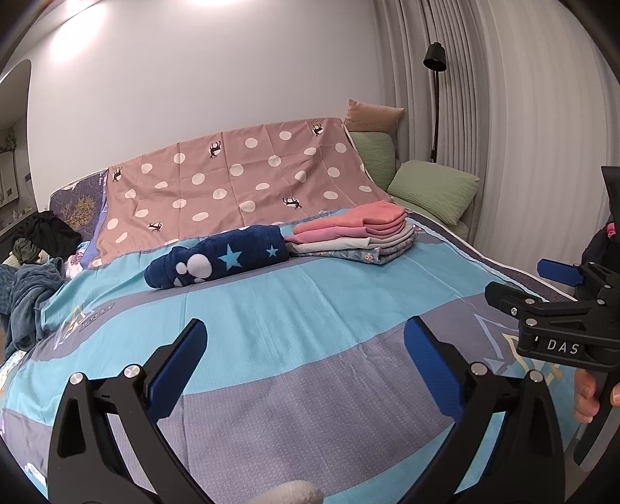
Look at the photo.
Question: Range to pixel 160,338? In cm, please.
Answer: 31.7

Question: How far does pixel 205,289 lie from the point of view of this shot? In cm, please.
Answer: 44.4

Question: What's the camera's distance to pixel 222,176? In cm, please.
Answer: 108.6

Question: What's the camera's distance to pixel 348,105? In cm, please.
Answer: 125.1

Question: Which of pixel 166,170 and pixel 273,389 is at the front, depth-wise?
Answer: pixel 273,389

Question: How far from pixel 152,239 is pixel 222,176? In cm, please.
Answer: 48.8

